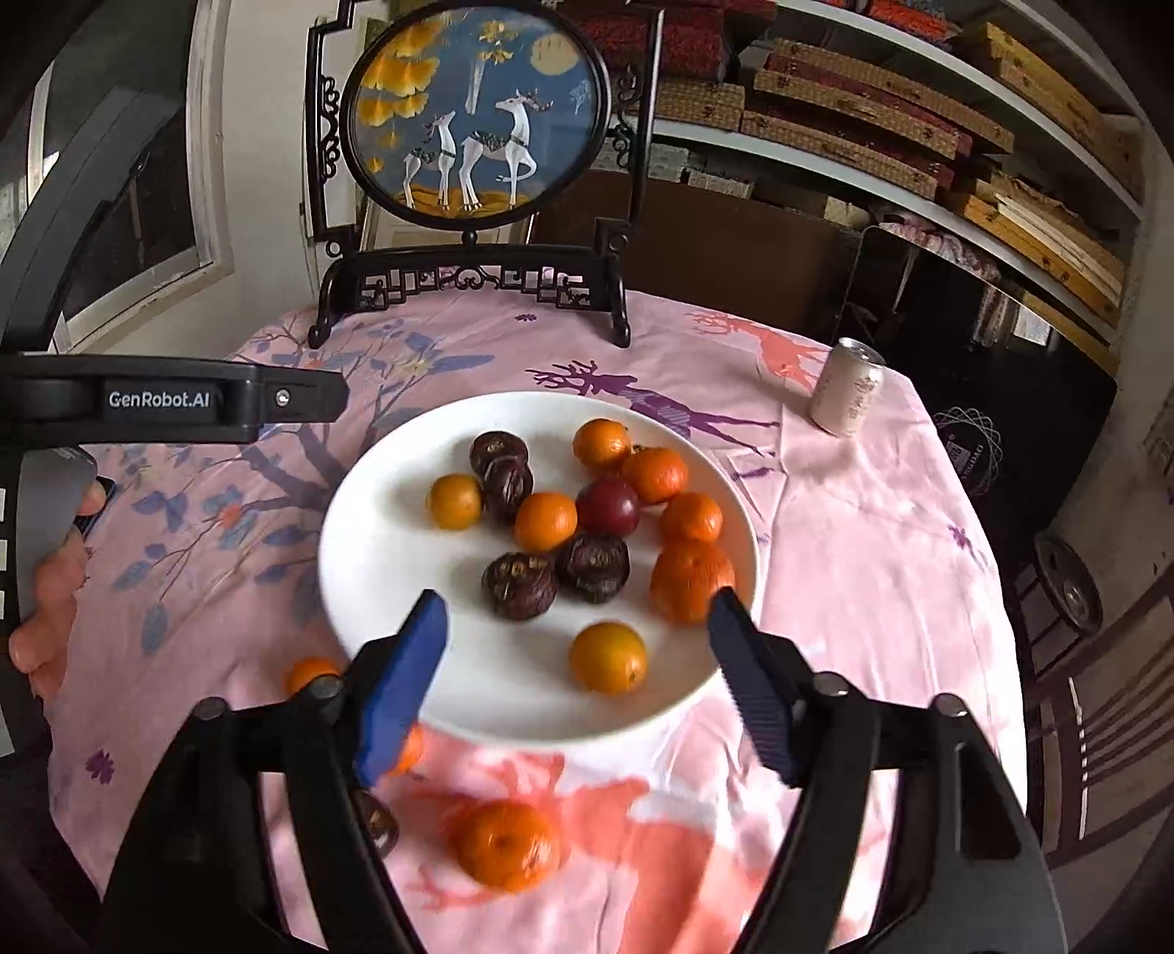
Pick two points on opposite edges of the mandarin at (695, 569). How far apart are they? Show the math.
Physical span ≈ 4.5 cm
Endpoints: (660, 611), (716, 546)
Span in pixels = √((716 − 660)² + (611 − 546)²) = 86 px
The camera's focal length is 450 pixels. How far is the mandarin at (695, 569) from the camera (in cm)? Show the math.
Distance = focal length × physical span / span in pixels = 450 × 4.5 / 86 = 23.5 cm
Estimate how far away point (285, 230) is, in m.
1.035
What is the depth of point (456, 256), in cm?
48.0
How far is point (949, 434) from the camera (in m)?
0.895
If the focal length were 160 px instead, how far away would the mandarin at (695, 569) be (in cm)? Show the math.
Distance = focal length × physical span / span in pixels = 160 × 4.5 / 86 = 8.4 cm
